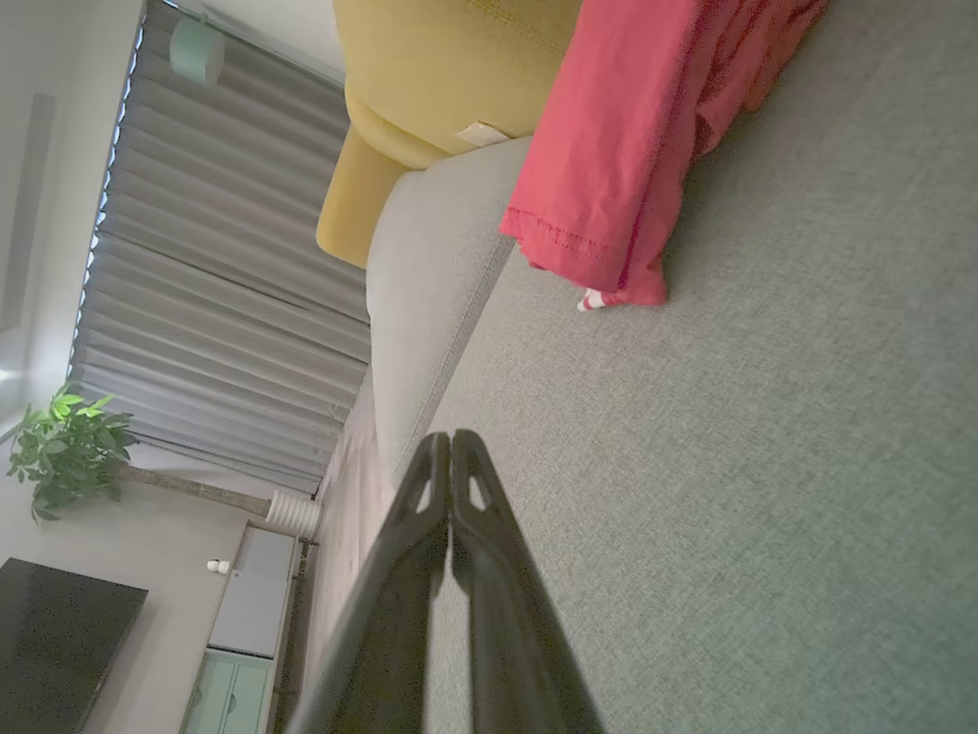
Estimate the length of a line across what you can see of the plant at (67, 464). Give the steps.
Physical size ≈ 78.0 cm
Edges: (51, 520), (86, 401)
Size in pixels = √((86 - 51)² + (520 - 401)²) = 124 px
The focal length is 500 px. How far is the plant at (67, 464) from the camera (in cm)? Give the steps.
Depth = focal length · physical size / size in pixels = 500 · 78.0 / 124 = 314.5 cm
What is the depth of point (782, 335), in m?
0.16
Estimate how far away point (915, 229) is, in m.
0.13
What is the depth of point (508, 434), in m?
0.29
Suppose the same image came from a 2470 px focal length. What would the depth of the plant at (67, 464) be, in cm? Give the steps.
Depth = focal length · physical size / size in pixels = 2470 · 78.0 / 124 = 1553.7 cm
